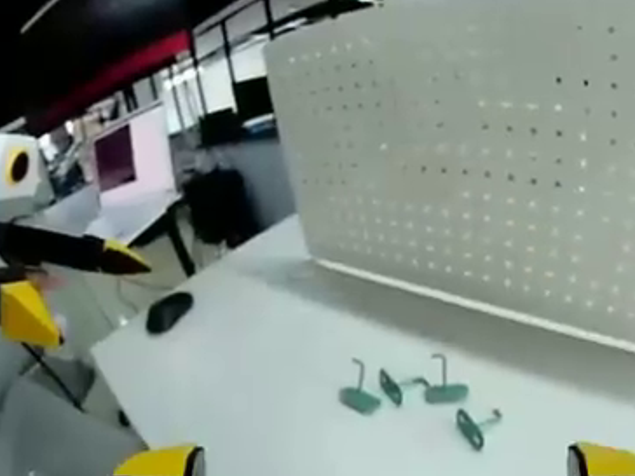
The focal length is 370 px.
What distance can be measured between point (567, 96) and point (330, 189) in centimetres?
34.2

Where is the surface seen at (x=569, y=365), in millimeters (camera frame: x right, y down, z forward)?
(262, 131, 306)

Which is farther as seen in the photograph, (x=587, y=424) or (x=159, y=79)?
(x=159, y=79)

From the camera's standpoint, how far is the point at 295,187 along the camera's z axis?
587 millimetres

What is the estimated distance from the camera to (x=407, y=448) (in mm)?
283

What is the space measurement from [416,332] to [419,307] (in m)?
0.049

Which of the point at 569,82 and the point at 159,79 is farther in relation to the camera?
the point at 159,79

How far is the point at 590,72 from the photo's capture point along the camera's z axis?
0.231 m

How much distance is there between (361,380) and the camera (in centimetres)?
37.4

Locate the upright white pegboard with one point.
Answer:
(571, 143)

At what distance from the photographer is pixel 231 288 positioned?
0.630 m

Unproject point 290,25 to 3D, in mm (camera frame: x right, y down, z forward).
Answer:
(-439, -2625, 4033)

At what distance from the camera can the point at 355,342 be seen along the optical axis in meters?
0.432

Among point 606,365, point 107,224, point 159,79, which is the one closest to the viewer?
point 606,365

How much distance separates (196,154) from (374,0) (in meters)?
2.319

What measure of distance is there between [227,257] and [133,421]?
1.356ft

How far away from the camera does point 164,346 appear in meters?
0.520

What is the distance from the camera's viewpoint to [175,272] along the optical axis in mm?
2842
